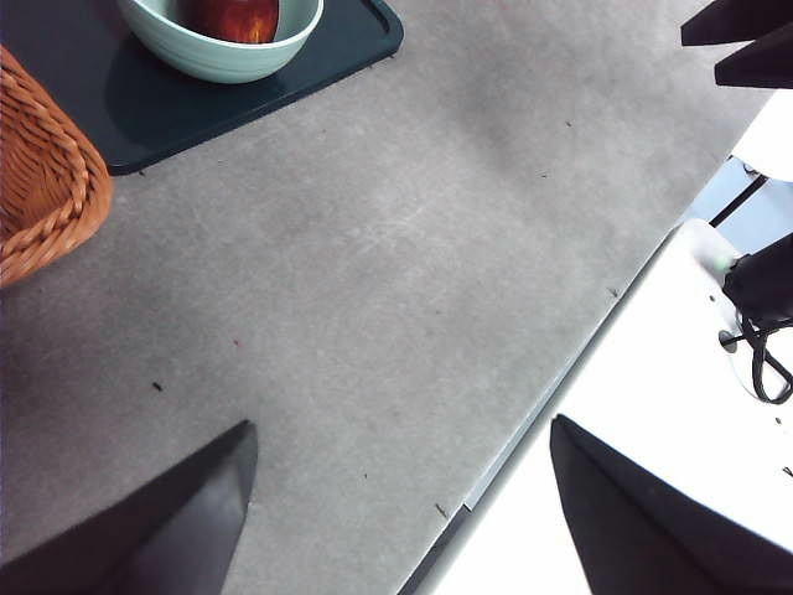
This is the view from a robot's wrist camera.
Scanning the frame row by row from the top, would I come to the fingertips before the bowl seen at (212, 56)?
no
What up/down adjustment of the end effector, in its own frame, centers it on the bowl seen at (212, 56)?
up: 8.7 centimetres
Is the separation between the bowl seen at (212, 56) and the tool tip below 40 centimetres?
yes
